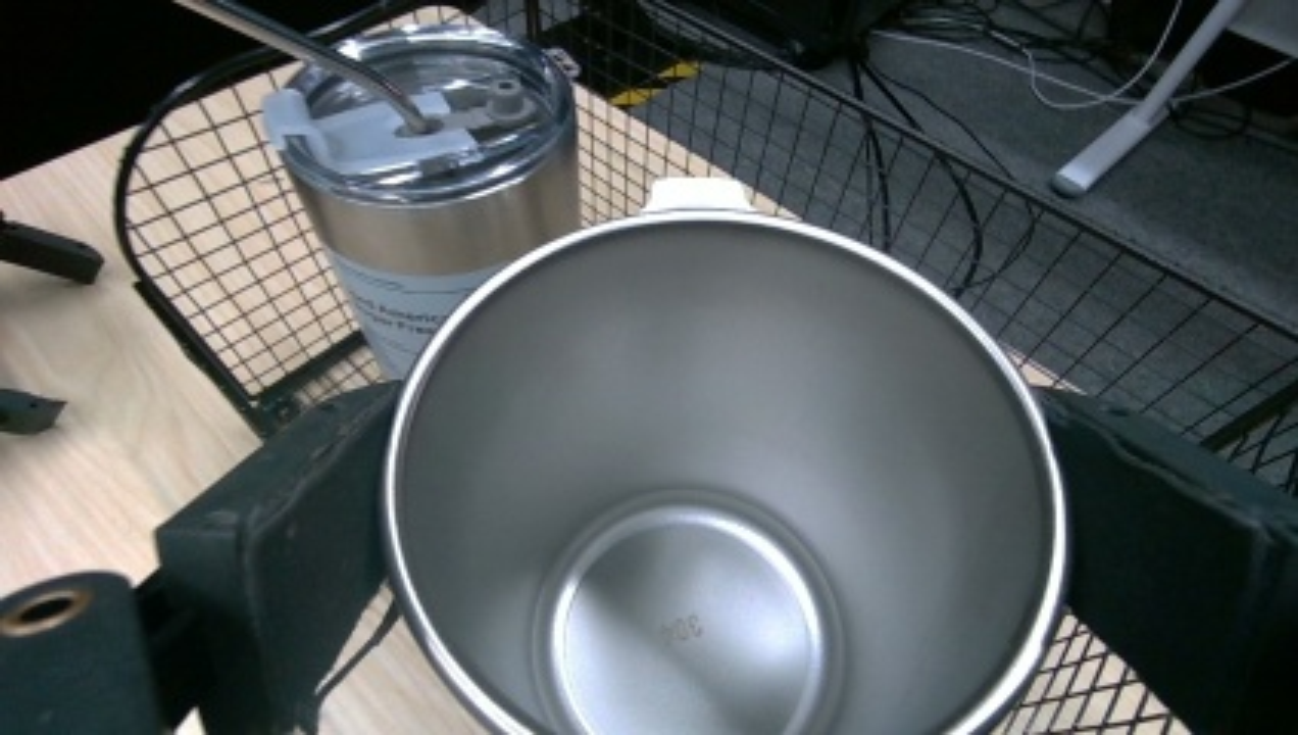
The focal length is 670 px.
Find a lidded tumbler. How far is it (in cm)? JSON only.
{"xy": [436, 197], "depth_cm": 17.7}
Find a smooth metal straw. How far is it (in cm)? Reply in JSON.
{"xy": [313, 53], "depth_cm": 17.0}
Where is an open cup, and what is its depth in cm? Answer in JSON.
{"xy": [720, 506], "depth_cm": 13.0}
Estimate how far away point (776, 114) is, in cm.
151.8
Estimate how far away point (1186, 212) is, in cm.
142.8
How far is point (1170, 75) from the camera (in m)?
1.467
